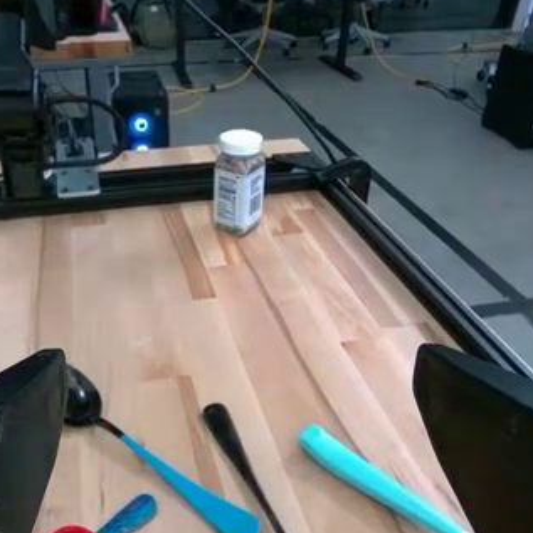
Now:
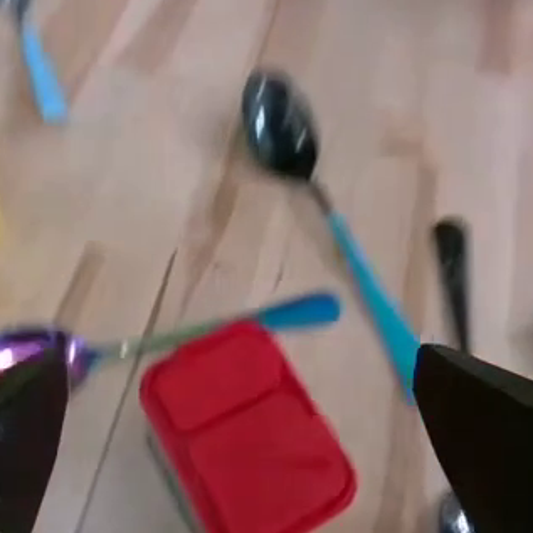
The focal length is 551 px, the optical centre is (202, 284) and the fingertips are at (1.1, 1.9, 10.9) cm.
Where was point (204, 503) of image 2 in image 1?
out of view
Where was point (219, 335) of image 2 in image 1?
out of view
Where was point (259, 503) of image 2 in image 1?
out of view
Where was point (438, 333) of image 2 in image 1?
[233, 487]
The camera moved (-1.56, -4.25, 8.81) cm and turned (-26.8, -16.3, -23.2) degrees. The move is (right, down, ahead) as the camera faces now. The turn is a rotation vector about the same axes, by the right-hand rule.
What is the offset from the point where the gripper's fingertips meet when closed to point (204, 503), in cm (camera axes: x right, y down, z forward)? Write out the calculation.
In image 1: out of view, so can't triangulate
Depth ≈ 15.6 cm
Right of the camera = (x − centre x) × depth ÷ focal length = (204 − 202) × 15.6 ÷ 551 = 0.1 cm
Down from the camera = (y − centre y) × depth ÷ focal length = (503 − 284) × 15.6 ÷ 551 = 6.2 cm
From the fingertips = (right, down, depth) − fingertips = (0.1, 6.2, 15.6) − (1.1, 1.9, 10.9) = (-1.0, 4.3, 4.7) cm
Would the fingertips close on that exact spot? no
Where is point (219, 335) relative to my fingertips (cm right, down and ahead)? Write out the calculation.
In image 1: out of view, so can't triangulate
Depth ≈ 17.7 cm
Right of the camera = (x − centre x) × depth ÷ focal length = (219 − 202) × 17.7 ÷ 551 = 0.5 cm
Down from the camera = (y − centre y) × depth ÷ focal length = (335 − 284) × 17.7 ÷ 551 = 1.6 cm
From the fingertips = (right, down, depth) − fingertips = (0.5, 1.6, 17.7) − (1.1, 1.9, 10.9) = (-0.6, -0.3, 6.8) cm
Would the fingertips close on that exact spot? no
